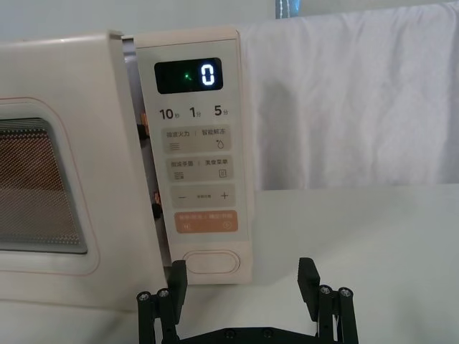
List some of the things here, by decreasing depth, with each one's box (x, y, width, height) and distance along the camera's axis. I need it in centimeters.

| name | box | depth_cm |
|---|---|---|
| white cloth curtain | [241, 2, 218, 188] | 54.4 |
| cream microwave oven | [0, 28, 253, 282] | 17.9 |

